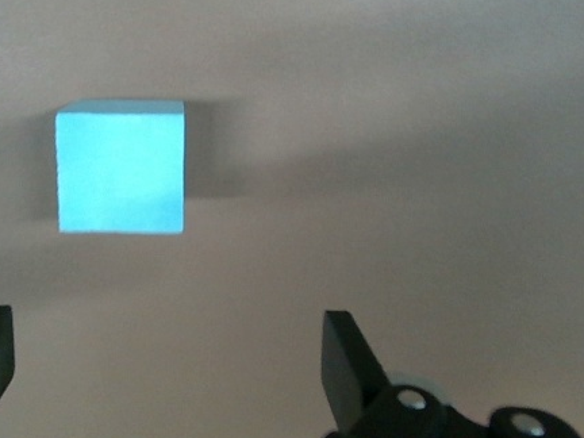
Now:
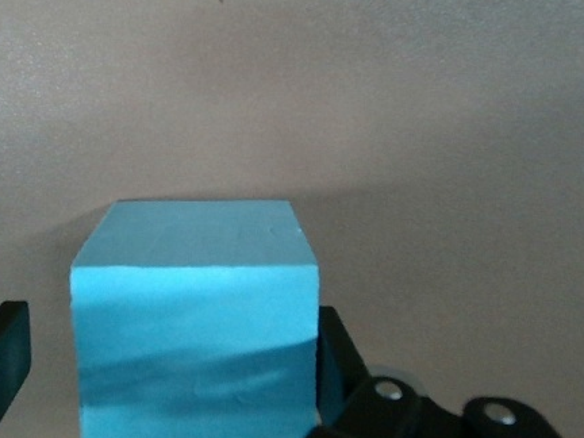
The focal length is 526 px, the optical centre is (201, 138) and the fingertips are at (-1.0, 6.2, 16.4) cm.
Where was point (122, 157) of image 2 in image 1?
[82, 71]
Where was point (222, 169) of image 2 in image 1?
[143, 82]
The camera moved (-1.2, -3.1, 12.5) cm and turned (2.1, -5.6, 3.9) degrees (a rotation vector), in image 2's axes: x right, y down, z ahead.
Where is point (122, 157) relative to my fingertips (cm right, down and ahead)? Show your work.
Same point in image 1: (82, 71)
Lens distortion: small
With the camera's turn undone = (82, 71) rotated by (-2.1, 5.6, -3.9) degrees = (132, 98)
Shift in y = 98 - 157 = -59 px
Pixels from centre = 98 - 138 = -40 px
Depth = (focal length * move down - pixels from centre * move ahead) / shift = (526 * (-3.1) - (-40) * 12.5) / (-59) = (-1630.6 - (-500)) / (-59) = -1130.6 / (-59) = 19.2 cm
Right of the camera = (x - centre x) * depth / focal length = (122 - 201) * 19.2 / 526 = -2.9 cm
Down from the camera = (y - centre y) * depth / focal length = (157 - 138) * 19.2 / 526 = 0.7 cm
From the fingertips = (right, down, depth) - fingertips = (-2.9, 0.7, 19.2) - (-1.0, 6.2, 16.4) = (-1.9, -5.5, 2.8) cm
Would the fingertips close on that exact spot? no
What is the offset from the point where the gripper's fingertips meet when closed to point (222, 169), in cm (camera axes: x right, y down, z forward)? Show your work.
Same point in image 1: (143, 82)
Lens distortion: small
With the camera's turn undone = (143, 82) rotated by (-2.1, 5.6, -3.9) degrees = (192, 104)
Shift in y = 104 - 169 = -65 px
Pixels from centre = 104 - 138 = -34 px
Depth = (focal length * move down - pixels from centre * move ahead) / shift = (526 * (-3.1) - (-34) * 12.5) / (-65) = (-1630.6 - (-425)) / (-65) = -1205.6 / (-65) = 18.5 cm
Right of the camera = (x - centre x) * depth / focal length = (222 - 201) * 18.5 / 526 = 0.7 cm
Down from the camera = (y - centre y) * depth / focal length = (169 - 138) * 18.5 / 526 = 1.1 cm
From the fingertips = (right, down, depth) - fingertips = (0.7, 1.1, 18.5) - (-1.0, 6.2, 16.4) = (1.7, -5.1, 2.1) cm
Would the fingertips close on that exact spot? no
